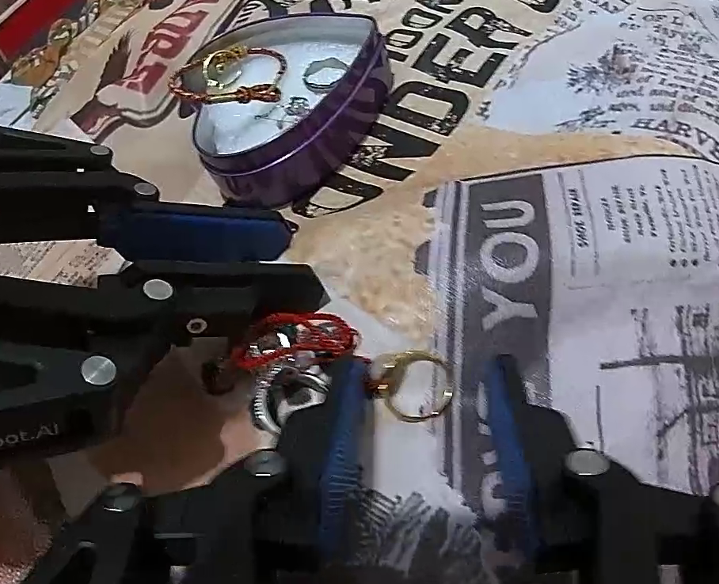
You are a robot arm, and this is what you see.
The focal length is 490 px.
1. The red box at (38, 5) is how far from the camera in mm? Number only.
835
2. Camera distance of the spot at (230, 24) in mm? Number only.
275
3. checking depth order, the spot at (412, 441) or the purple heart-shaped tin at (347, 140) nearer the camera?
spot at (412, 441)
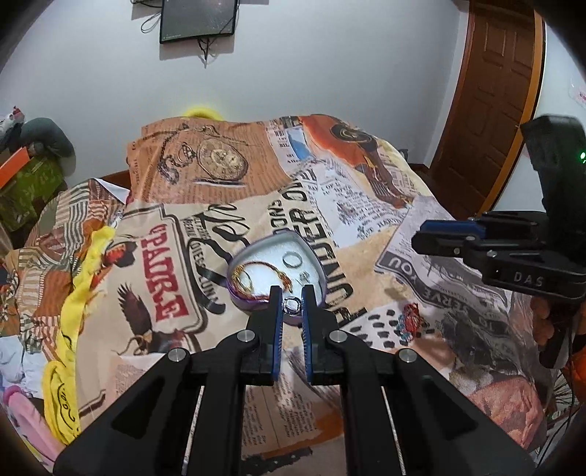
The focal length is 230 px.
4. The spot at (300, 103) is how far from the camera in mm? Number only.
1253
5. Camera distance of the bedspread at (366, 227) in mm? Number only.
308
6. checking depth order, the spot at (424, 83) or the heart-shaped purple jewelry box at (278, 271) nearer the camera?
heart-shaped purple jewelry box at (278, 271)
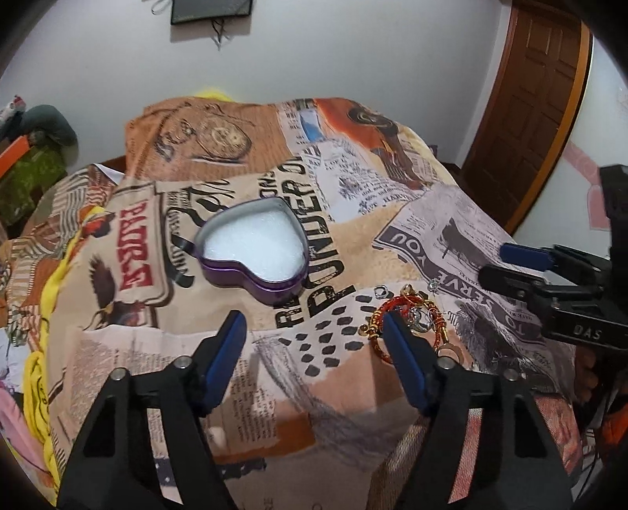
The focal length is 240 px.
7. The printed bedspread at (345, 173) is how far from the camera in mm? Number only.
345
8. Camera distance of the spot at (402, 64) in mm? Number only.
1124
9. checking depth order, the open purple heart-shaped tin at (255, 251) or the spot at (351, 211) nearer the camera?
open purple heart-shaped tin at (255, 251)
